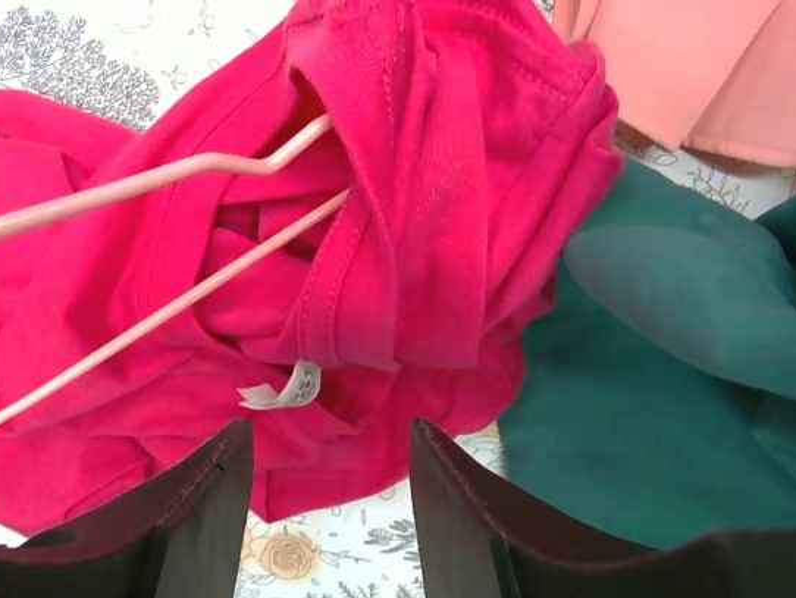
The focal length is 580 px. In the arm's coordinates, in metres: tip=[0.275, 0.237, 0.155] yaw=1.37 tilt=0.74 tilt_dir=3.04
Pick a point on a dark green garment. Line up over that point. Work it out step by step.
Dark green garment: pixel (655, 422)
Spot straight below the gripper: (354, 371)
Offset right in the image ~ 0.129 m
Offset up in the image ~ -0.020 m
Image right, in the arm's axes = (cos(yaw), sin(yaw)) = (cos(1.37), sin(1.37)) = (0.199, 0.980)
Image up, in the arm's axes = (-sin(yaw), cos(yaw)) = (-0.980, 0.199)
Move = offset right * image right + offset up * image up = 0.129 * (0.199, 0.980) + (-0.020) * (-0.980, 0.199) = (0.045, 0.122) m
New position = tip + move = (0.275, 0.237) + (0.045, 0.122) = (0.320, 0.359) m
Distance to move = sqrt(0.045**2 + 0.122**2) = 0.130 m
Already lined up (within 0.02 m)? 0.130 >= 0.02, so no
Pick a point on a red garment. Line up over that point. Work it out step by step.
Red garment: pixel (473, 155)
Spot straight below the gripper: (354, 371)
Offset right in the image ~ 0.038 m
Offset up in the image ~ 0.074 m
Image right, in the arm's axes = (cos(yaw), sin(yaw)) = (cos(1.37), sin(1.37)) = (0.199, 0.980)
Image up, in the arm's axes = (-sin(yaw), cos(yaw)) = (-0.980, 0.199)
Move = offset right * image right + offset up * image up = 0.038 * (0.199, 0.980) + 0.074 * (-0.980, 0.199) = (-0.065, 0.052) m
New position = tip + move = (0.275, 0.237) + (-0.065, 0.052) = (0.210, 0.289) m
Distance to move = sqrt((-0.065)**2 + 0.052**2) = 0.083 m
Already lined up (within 0.02 m)? 0.083 >= 0.02, so no
